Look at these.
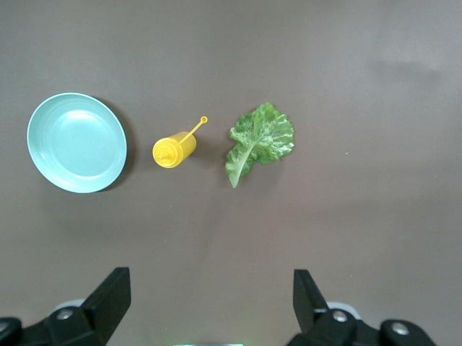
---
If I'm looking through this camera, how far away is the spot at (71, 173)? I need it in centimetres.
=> 57.9
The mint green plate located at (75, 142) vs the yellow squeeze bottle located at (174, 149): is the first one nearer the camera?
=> no
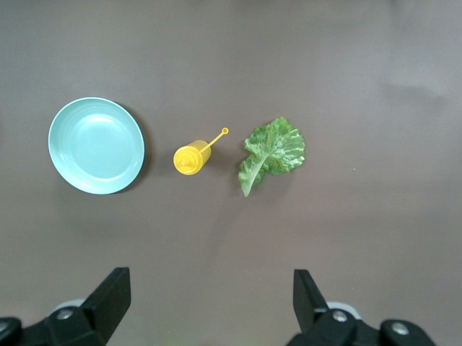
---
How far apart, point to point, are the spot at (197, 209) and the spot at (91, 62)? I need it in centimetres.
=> 37.4
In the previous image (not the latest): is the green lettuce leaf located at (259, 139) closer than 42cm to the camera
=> no
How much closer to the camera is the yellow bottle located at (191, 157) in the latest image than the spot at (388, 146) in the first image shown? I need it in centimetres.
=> 11.9
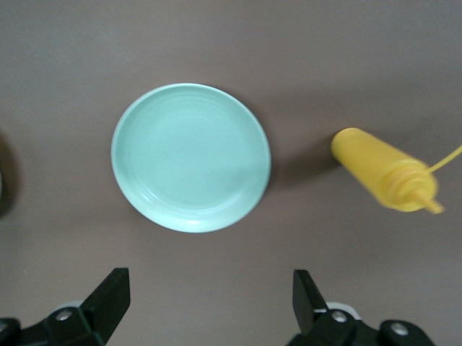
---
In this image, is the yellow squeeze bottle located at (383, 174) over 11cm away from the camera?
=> yes
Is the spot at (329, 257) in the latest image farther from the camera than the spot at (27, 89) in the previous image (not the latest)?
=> no
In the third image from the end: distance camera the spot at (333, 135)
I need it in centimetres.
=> 55.8
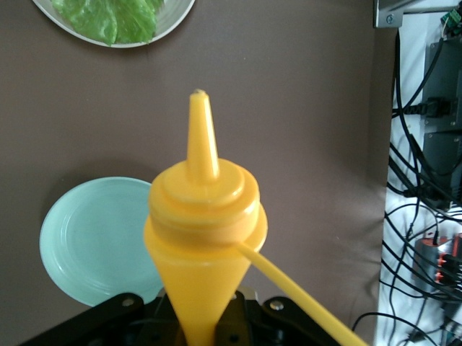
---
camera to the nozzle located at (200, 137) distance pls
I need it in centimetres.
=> 9.1
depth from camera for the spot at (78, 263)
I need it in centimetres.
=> 38.9
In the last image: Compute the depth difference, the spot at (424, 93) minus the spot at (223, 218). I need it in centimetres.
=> 33.8
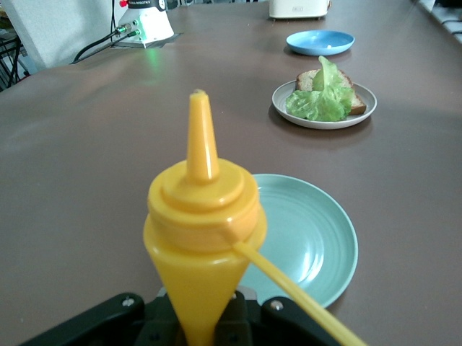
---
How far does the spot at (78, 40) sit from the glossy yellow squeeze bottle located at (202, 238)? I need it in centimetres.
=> 128.0
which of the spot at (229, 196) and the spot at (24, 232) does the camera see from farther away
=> spot at (24, 232)
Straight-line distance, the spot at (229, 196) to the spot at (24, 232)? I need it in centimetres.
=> 40.8
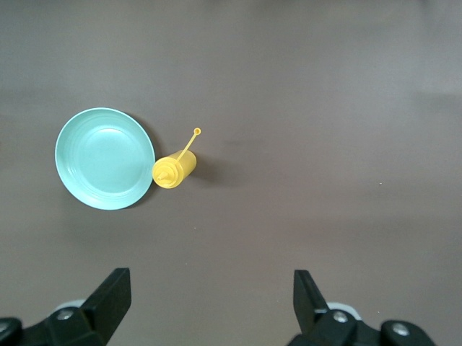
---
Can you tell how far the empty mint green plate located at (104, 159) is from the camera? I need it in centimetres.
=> 55.7
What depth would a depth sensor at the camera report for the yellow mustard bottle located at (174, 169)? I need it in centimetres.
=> 40.7
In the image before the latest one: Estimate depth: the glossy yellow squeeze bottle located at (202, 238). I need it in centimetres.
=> 8.3
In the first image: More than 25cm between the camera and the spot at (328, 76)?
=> yes
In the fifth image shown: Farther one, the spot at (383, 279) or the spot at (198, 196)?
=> spot at (383, 279)
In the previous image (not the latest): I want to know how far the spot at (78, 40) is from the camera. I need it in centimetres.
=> 108.0
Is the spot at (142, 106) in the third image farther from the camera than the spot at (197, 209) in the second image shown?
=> no
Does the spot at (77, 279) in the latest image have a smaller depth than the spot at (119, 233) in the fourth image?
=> no
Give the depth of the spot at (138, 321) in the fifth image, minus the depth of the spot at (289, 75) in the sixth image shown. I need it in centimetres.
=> -41.3
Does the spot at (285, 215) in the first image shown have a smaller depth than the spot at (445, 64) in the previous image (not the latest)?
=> yes
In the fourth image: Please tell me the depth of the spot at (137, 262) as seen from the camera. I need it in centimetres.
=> 40.9
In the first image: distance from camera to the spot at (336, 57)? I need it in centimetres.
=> 52.5
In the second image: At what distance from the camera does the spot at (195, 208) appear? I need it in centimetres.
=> 61.5
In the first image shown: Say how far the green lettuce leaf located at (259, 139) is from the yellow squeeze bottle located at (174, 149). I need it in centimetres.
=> 18.9
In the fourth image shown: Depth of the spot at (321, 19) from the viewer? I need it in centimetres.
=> 37.7
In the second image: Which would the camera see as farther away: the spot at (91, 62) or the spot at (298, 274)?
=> spot at (91, 62)
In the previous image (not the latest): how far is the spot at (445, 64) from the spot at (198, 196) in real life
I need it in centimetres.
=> 87.0
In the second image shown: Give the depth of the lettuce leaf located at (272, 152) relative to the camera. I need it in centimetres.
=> 57.1
